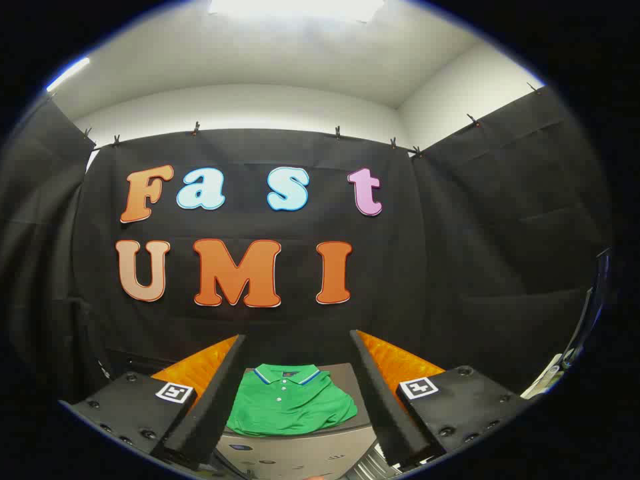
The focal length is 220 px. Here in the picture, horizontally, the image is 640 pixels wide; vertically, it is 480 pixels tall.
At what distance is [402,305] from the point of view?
3.467 ft

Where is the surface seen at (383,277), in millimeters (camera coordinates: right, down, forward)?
(325, 218, 1054)

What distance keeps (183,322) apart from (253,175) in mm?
867

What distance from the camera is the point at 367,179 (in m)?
1.141

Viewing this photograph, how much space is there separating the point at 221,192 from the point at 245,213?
172 mm

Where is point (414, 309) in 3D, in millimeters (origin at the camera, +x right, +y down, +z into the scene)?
(543, 439, 1073)

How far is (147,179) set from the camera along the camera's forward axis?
2.580 feet

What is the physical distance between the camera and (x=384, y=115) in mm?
2168

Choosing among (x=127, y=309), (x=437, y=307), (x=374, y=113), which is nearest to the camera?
(x=127, y=309)

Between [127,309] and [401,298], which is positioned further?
[401,298]

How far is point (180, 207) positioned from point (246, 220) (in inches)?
13.09

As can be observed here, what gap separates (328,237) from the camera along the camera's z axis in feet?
3.303

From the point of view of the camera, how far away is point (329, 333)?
3.058 feet

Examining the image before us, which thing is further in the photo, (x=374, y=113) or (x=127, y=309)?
(x=374, y=113)

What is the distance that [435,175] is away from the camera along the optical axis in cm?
119.9

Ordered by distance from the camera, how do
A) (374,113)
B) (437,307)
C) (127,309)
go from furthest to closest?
(374,113)
(437,307)
(127,309)

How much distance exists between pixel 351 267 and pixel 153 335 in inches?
41.50

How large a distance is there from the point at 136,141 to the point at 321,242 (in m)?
1.321

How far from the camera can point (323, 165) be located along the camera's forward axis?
1086 mm

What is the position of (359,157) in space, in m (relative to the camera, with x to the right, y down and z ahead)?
(0.241, -0.562, 1.173)

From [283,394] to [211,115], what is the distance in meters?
2.324

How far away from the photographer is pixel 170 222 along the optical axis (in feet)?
2.629

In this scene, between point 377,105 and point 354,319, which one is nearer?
point 354,319
